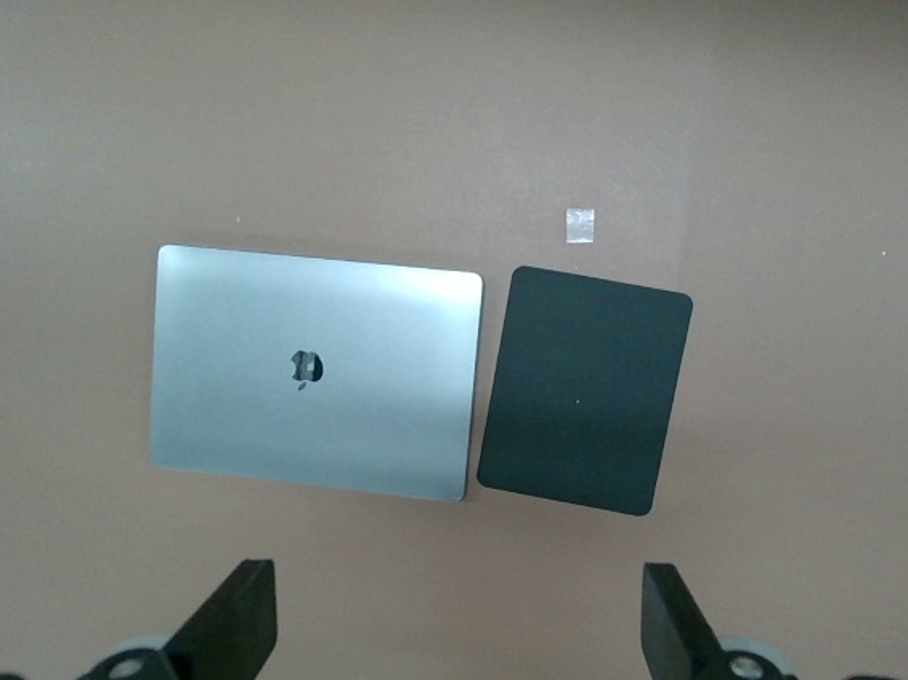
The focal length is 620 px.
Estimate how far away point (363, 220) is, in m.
0.564
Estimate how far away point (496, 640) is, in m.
0.590
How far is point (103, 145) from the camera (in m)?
0.575
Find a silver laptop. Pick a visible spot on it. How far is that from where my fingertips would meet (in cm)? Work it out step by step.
Where the fingertips would meet: pixel (460, 577), depth ≈ 16.4 cm
Silver laptop: pixel (318, 371), depth ≈ 56.7 cm
Ahead = object depth - fingertip depth = 56.7 - 16.4 = 40.3 cm
Right of the fingertips ≈ -15.4 cm
Down from the fingertips ≈ -3.6 cm
Distance = √(ahead² + right² + down²) = √(40.3² + (-15.4)² + (-3.6)²) = 43.3 cm
